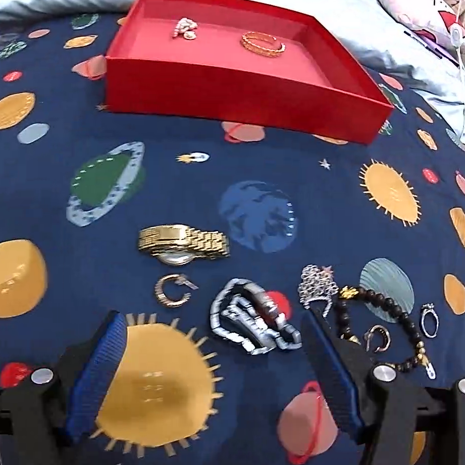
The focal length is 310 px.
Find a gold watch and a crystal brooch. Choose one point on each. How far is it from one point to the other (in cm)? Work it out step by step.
Gold watch: pixel (183, 244), depth ≈ 16.2 cm
Crystal brooch: pixel (318, 286), depth ≈ 17.5 cm
Gap in the image plane ≈ 8.2 cm
Depth gap = 17.5 − 16.2 = 1.3 cm
Straight-line distance = √(gap in the image plane² + depth gap²) = √(8.2² + 1.3²) = 8.3 cm
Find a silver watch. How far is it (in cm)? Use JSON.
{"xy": [255, 321], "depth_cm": 14.8}
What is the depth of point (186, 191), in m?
0.19
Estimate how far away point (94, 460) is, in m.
0.10
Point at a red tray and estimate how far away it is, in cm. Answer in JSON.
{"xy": [242, 104], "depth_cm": 22.6}
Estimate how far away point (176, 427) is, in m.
0.12
